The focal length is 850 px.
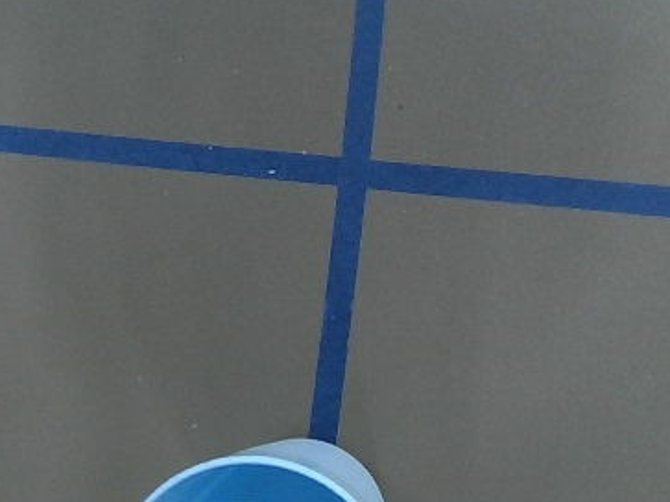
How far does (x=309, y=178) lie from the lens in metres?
0.296

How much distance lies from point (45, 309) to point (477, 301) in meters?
0.155

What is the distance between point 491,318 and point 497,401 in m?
0.028

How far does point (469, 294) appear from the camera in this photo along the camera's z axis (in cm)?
28.7

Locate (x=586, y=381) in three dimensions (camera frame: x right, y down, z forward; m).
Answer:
(0.082, 0.043, 0.281)

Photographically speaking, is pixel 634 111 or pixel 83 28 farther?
pixel 83 28

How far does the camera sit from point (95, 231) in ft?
1.001

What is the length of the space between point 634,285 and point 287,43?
14.2cm

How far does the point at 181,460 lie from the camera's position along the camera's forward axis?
29.8 centimetres

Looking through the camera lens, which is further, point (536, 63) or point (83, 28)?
point (83, 28)

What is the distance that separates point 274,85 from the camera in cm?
29.8

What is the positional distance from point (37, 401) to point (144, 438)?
0.043m

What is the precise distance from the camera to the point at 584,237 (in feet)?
0.929

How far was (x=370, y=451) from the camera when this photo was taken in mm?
289

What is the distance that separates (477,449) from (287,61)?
148 mm

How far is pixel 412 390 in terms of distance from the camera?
28.8cm

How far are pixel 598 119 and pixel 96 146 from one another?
17.4 centimetres

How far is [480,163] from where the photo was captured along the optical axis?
28.8 cm

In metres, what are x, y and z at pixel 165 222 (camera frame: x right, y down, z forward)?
(-0.061, -0.010, 0.302)

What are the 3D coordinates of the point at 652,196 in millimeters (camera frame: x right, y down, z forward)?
(103, -18, 281)

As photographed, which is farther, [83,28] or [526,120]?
[83,28]
